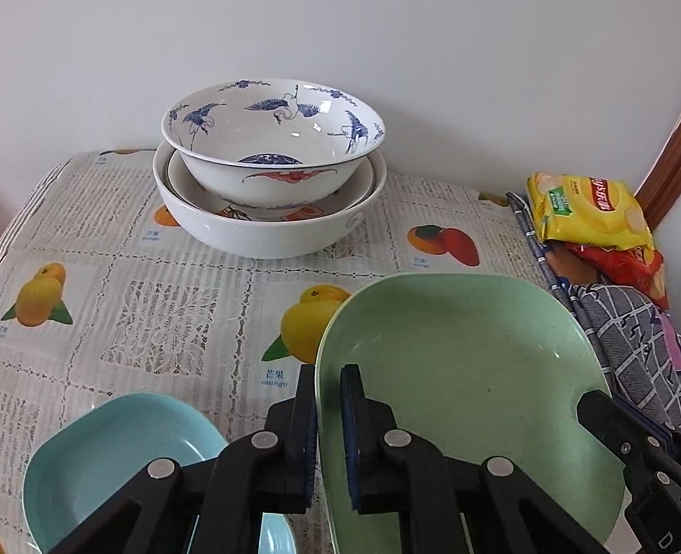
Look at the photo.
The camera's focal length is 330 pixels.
**Need the closer of pixel (434,260) and pixel (124,273) to the camera. Answer in JSON.**
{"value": "pixel (124,273)"}

**How far back from the lens is pixel (435,21) in centimetres? Answer in JSON.**
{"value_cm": 27}

**How far would I have to move to get from pixel (306,26) to pixel (434,260) in a straight line in centimetres? Answer in JSON.**
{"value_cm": 28}

**How far does pixel (147,389) lie from the point of view of this shot in centimetres? Answer in JSON.**
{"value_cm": 18}

**Pixel (569,142) or pixel (306,26), which one's closer? Answer in JSON.**
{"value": "pixel (306,26)"}

**What's the distance from my viewpoint to pixel (475,256) in centimetres? Answer in JSON.**
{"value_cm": 33}

**need distance pixel (147,389) to pixel (475,256)
(in centimetres) Answer in JSON.**
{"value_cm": 32}

**Let me check the distance from pixel (569,142) to pixel (435,21). (in centimetres) Answer in JSON.**
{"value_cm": 27}

